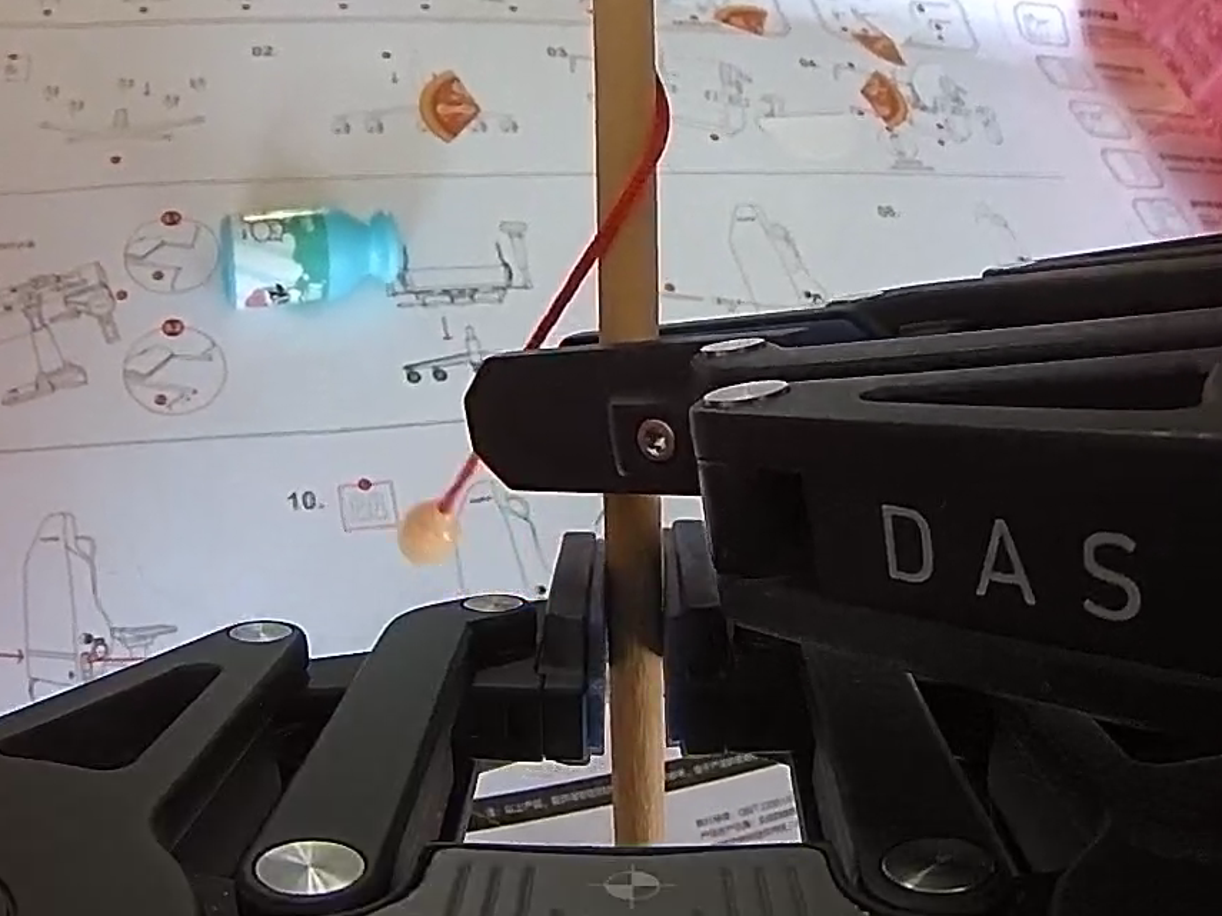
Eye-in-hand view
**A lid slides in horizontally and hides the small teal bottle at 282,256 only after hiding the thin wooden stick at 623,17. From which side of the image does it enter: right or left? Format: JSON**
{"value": "right"}

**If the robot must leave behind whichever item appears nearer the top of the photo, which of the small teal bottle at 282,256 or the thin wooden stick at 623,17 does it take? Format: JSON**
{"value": "the small teal bottle"}

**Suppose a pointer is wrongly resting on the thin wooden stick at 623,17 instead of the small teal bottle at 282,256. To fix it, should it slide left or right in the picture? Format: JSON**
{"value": "left"}

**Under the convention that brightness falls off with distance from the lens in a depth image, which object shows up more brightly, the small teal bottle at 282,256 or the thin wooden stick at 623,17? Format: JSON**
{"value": "the thin wooden stick"}

